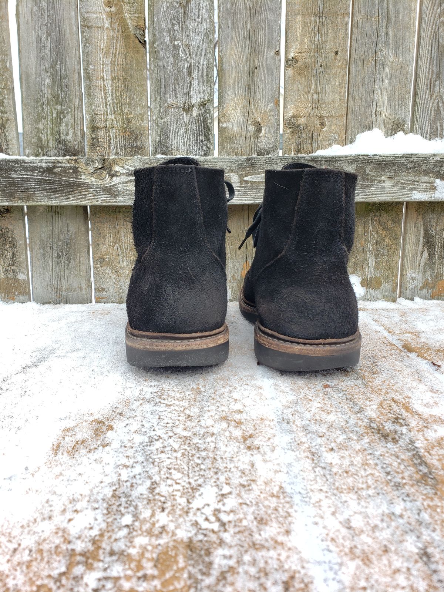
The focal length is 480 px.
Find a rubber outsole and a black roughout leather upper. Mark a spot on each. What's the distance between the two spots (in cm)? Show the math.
Rubber outsole: at (299, 349), depth ≈ 36.4 cm
Black roughout leather upper: at (179, 248), depth ≈ 37.9 cm
Offset in the image plane ≈ 12.2 cm
Depth offset = 37.9 − 36.4 = 1.5 cm
Distance = √(offset in the image plane² + depth offset²) = √(12.2² + 1.5²) = 12.3 cm
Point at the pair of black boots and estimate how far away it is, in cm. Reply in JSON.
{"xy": [272, 282], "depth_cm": 40.1}
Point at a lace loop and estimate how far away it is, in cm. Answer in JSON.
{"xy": [229, 197], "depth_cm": 46.6}
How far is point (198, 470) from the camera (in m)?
0.272
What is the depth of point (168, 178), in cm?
36.8
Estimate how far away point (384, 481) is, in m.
0.262
